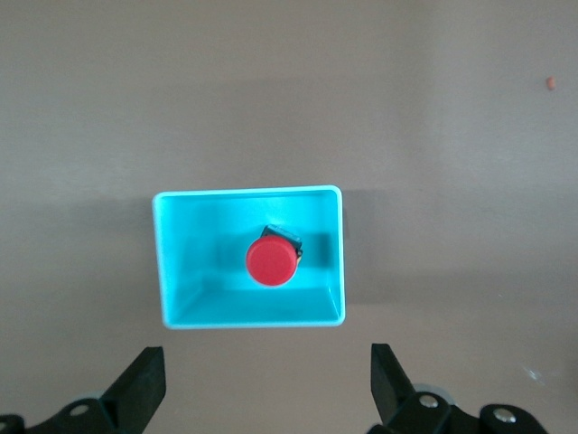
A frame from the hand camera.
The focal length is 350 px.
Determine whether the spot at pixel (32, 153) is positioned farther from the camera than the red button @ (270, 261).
yes
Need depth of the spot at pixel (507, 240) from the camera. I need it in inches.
around 13.0in
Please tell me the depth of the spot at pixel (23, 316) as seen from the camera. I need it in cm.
around 36.4cm
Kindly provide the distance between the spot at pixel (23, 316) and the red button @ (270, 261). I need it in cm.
around 29.1cm
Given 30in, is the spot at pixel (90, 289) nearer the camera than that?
yes
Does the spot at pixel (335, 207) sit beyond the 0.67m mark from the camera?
no
